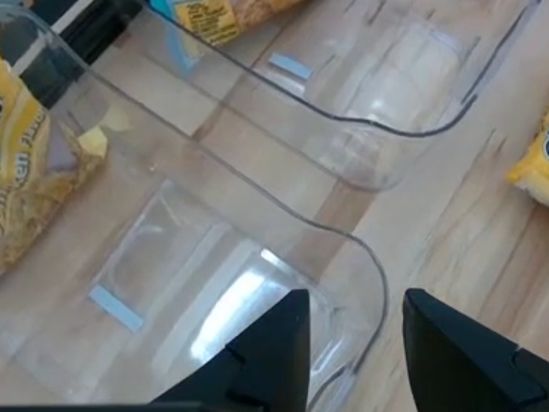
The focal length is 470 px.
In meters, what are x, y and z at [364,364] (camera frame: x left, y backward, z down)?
(-0.056, -0.287, 0.099)

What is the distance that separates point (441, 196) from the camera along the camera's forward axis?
0.324 meters

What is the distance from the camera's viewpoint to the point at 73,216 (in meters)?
0.325

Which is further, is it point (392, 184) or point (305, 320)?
point (392, 184)

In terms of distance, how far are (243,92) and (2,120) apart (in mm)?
161

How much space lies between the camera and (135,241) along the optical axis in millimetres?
319

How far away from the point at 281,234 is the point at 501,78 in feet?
0.690

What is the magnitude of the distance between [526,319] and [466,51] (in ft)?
0.680

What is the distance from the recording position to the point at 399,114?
347mm

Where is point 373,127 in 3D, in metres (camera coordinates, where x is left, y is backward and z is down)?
(-0.072, -0.344, -0.057)

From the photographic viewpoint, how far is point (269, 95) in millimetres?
355

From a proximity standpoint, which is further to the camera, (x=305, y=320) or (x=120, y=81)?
(x=120, y=81)

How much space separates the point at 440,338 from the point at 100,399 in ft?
0.863

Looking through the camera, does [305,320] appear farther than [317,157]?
No

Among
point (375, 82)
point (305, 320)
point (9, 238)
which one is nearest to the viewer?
point (305, 320)

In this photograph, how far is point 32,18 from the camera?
0.337 metres

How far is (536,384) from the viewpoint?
0.194ft

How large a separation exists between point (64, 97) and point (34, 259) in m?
0.119

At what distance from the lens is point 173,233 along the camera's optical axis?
0.320 meters

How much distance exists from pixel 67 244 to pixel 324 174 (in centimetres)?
17.7

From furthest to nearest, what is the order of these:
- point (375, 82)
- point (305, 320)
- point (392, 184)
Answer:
point (375, 82) → point (392, 184) → point (305, 320)

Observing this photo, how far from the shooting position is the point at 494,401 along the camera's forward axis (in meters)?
0.060

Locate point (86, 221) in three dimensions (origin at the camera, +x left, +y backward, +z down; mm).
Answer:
(124, -324, 11)
